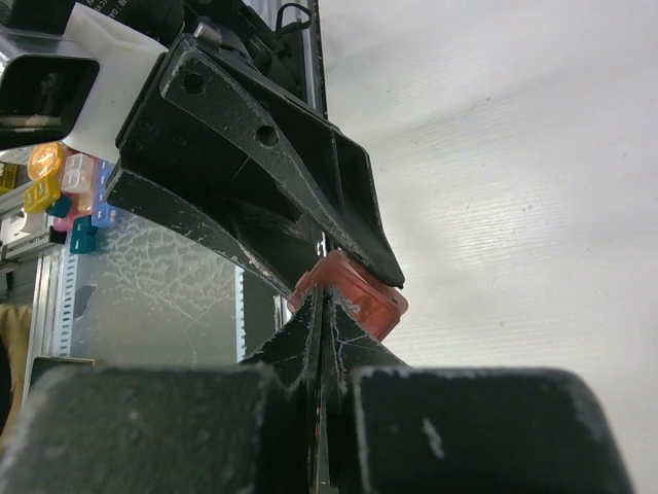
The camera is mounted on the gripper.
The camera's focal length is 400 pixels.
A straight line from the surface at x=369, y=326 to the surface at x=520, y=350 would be 234 millimeters long.
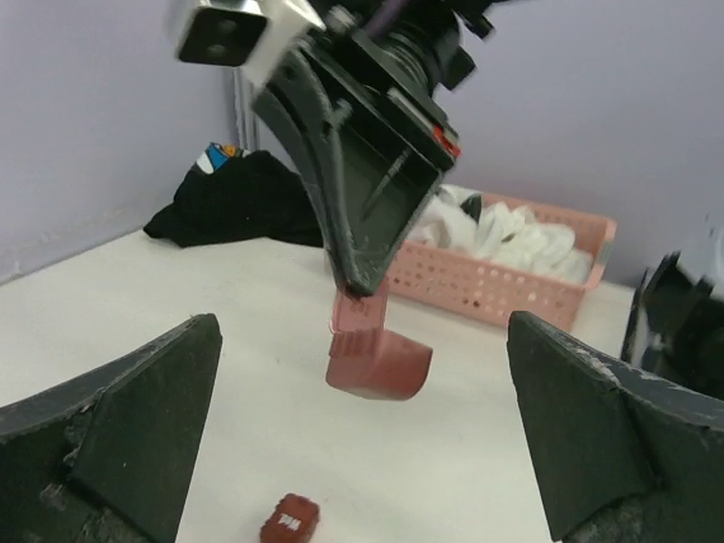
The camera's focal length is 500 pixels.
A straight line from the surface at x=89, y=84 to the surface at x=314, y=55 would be 609 millimeters long.
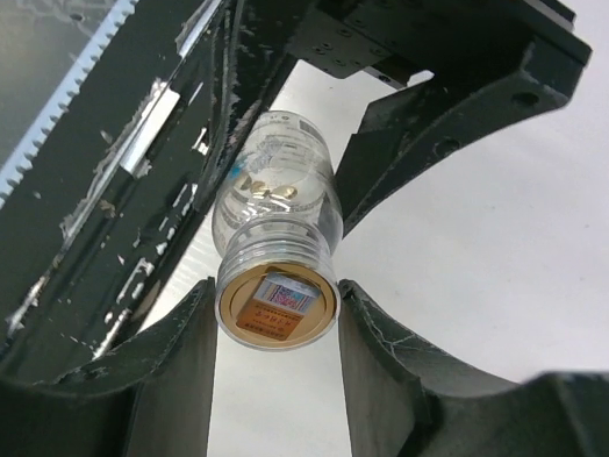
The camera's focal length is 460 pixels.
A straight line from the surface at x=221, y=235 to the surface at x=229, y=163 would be 27 millimeters long.
